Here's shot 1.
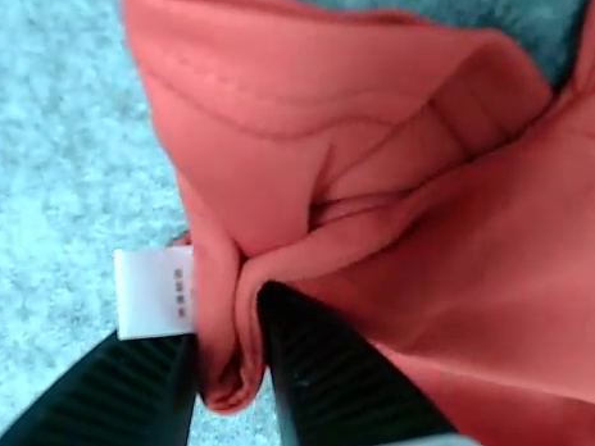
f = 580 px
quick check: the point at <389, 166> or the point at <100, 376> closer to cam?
The point at <100, 376>.
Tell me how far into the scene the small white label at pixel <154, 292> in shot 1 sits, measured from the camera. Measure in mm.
About 110mm.
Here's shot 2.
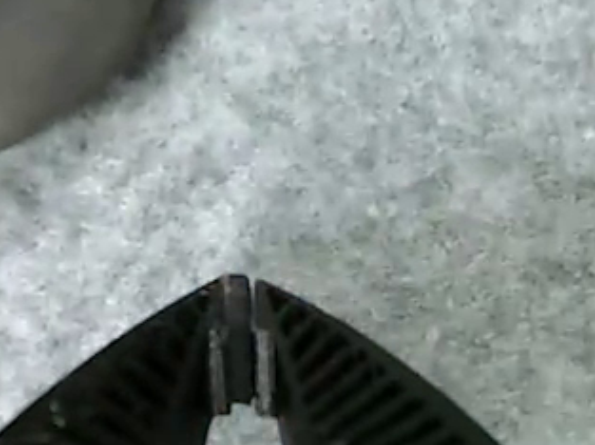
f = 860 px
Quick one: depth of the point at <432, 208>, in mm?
About 129mm.
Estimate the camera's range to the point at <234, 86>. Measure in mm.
About 123mm.
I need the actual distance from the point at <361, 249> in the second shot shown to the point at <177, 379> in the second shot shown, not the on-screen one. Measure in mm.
About 38mm.
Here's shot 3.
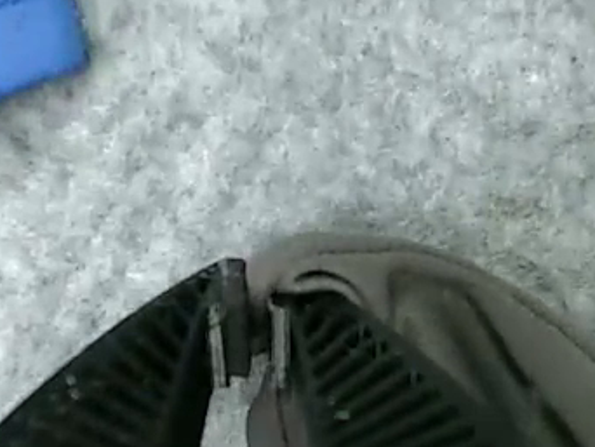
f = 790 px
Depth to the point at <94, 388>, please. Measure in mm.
About 101mm.
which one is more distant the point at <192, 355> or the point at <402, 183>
The point at <402, 183>.
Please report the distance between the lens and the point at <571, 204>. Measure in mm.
About 141mm.
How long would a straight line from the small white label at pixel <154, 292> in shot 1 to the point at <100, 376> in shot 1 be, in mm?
About 19mm.
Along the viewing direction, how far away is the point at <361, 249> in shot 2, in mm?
About 131mm.
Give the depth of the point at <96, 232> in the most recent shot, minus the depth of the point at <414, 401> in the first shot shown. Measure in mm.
48mm.
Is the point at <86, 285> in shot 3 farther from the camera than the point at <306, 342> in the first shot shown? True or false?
True.
